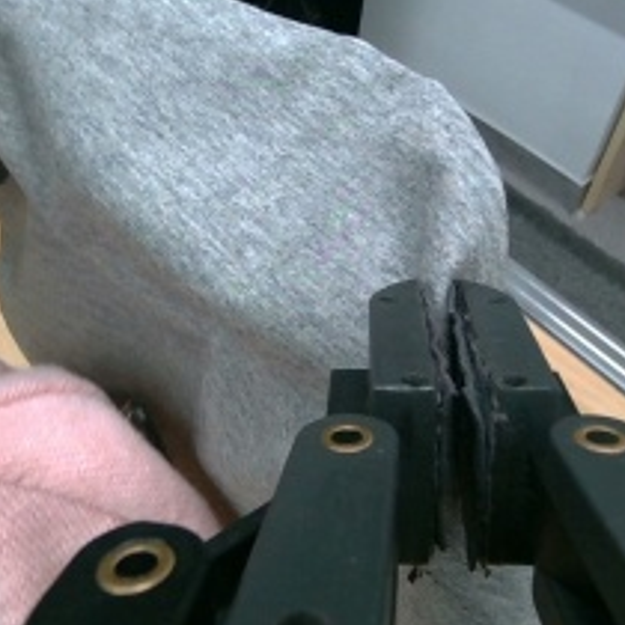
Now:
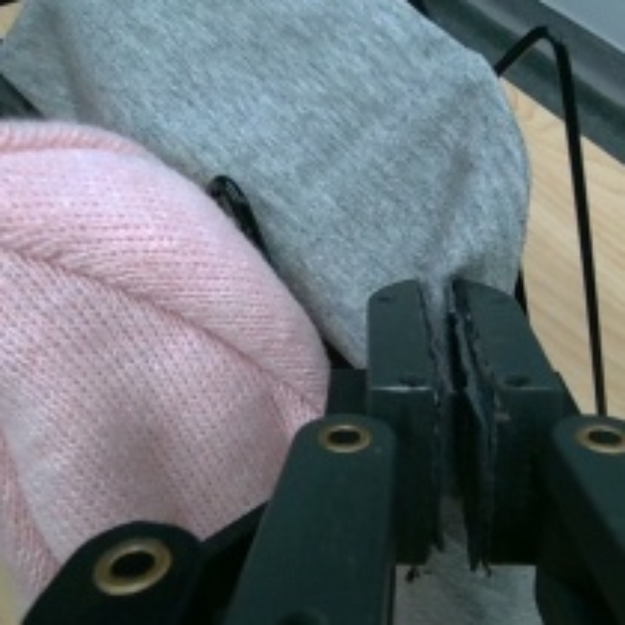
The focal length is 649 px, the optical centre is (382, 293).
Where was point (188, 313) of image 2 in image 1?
[106, 509]
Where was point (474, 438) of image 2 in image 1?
on the gripper
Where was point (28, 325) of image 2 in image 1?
out of view
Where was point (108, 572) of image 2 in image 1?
on the gripper
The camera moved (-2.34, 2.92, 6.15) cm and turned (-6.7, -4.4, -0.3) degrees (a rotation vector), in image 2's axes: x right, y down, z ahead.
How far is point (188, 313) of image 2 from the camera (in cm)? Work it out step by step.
In image 1: (106, 509)
Lens distortion: small
Corrected for the turn = (106, 509) rotated by (6.7, 4.4, 0.3) degrees = (170, 421)
Parallax in y = 421 - 313 = 108 px
Pixels from centre = 421 - 293 = 128 px
Depth = (focal length * move down - pixels from centre * move ahead) / parallax = (649 * 2.92 - 128 * 6.15) / 108 = (1895.08 - 787.2) / 108 = 1107.88 / 108 = 10.3 cm
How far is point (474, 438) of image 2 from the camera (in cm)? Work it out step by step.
In image 1: it moves with the camera, so can't triangulate
Estimated depth: about 8.2 cm
